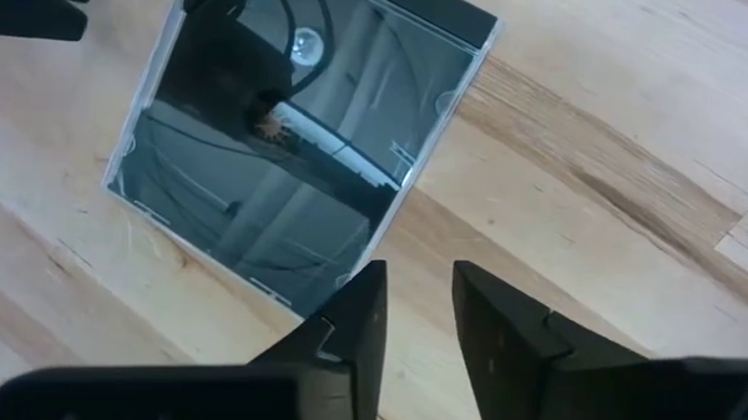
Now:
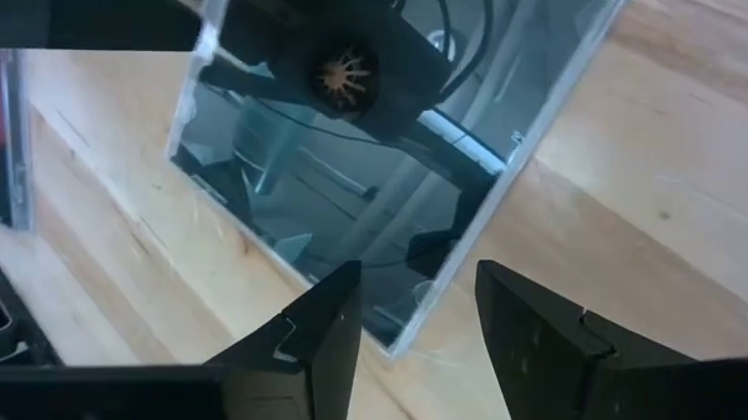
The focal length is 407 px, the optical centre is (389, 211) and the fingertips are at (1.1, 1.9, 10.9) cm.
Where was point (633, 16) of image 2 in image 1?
[468, 103]
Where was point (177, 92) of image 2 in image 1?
[115, 129]
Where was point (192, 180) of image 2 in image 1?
[133, 205]
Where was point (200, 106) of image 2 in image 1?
[140, 142]
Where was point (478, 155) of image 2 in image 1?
[358, 166]
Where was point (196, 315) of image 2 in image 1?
[128, 327]
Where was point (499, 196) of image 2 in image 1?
[391, 208]
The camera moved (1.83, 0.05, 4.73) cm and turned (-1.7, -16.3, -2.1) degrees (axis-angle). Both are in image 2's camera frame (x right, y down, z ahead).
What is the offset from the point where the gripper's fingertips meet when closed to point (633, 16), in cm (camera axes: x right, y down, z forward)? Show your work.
Match in image 1: (468, 103)
Lens distortion: small
Corrected for the turn = (468, 103) rotated by (1.7, 16.3, 2.1) degrees = (605, 83)
Parallax in y = 83 - 16 = 67 px
Pixels from centre = 83 - 211 = -128 px
Depth = (focal length × move down - pixels from centre × move ahead) / parallax = (407 × 0.05 - (-128) × 4.73) / 67 = (20.35 - (-605.44)) / 67 = 625.79 / 67 = 9.3 cm
Right of the camera = (x - centre x) × depth / focal length = (633 - 389) × 9.3 / 407 = 5.6 cm
Down from the camera = (y - centre y) × depth / focal length = (16 - 211) × 9.3 / 407 = -4.5 cm
Offset = (right, down, depth) - fingertips = (5.6, -4.5, 9.3) - (1.1, 1.9, 10.9) = (4.5, -6.4, -1.6) cm
Between the fingers? no
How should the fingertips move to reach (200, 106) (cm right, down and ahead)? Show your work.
Match in image 1: (140, 142)
Lens distortion: small
Corrected for the turn = (140, 142) rotated by (1.7, 16.3, 2.1) degrees = (280, 132)
Parallax in x = 280 - 200 = 80 px
Pixels from centre = 280 - 389 = -109 px
Depth = (focal length × move right - pixels from centre × move ahead) / parallax = (407 × 1.83 - (-109) × 4.73) / 80 = (744.81 - (-515.57)) / 80 = 1260.38 / 80 = 15.8 cm
Right of the camera = (x - centre x) × depth / focal length = (200 - 389) × 15.8 / 407 = -7.3 cm
Down from the camera = (y - centre y) × depth / focal length = (106 - 211) × 15.8 / 407 = -4.1 cm
Offset = (right, down, depth) - fingertips = (-7.3, -4.1, 15.8) - (1.1, 1.9, 10.9) = (-8.4, -6.0, 4.9) cm
Between the fingers? no
